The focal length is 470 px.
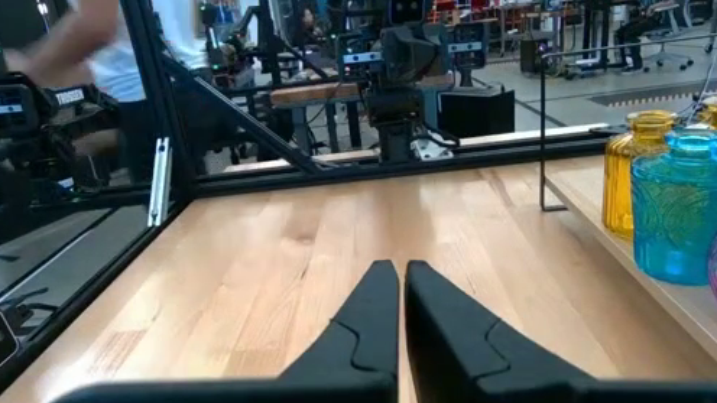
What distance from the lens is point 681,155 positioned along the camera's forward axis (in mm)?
312

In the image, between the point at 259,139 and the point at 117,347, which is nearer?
the point at 117,347

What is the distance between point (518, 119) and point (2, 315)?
165.39 inches

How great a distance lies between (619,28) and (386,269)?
18.078 ft

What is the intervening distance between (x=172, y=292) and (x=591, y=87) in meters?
5.31

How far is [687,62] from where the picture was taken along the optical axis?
4843mm

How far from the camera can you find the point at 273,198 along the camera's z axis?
0.74 meters

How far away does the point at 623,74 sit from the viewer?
517.8 centimetres

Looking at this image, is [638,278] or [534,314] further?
[534,314]

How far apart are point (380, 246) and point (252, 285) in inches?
5.81

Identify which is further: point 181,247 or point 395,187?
point 395,187

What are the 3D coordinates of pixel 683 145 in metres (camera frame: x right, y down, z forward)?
(0.214, -0.037, 0.313)

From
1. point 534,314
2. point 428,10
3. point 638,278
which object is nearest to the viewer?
point 638,278

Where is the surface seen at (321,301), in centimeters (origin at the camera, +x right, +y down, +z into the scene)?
(-3.5, 9.4, 44.2)

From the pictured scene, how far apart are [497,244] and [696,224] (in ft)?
0.69

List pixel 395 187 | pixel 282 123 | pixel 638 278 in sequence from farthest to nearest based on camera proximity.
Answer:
pixel 282 123
pixel 395 187
pixel 638 278

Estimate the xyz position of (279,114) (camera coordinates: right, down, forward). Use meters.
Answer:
(-0.344, -0.376, 2.053)

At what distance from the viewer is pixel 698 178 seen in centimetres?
30.0

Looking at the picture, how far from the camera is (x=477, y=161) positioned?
0.75 m

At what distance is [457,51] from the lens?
58.2cm

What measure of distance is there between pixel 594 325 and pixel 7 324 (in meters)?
0.48

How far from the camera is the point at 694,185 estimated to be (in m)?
0.30

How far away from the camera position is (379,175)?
76.1 centimetres
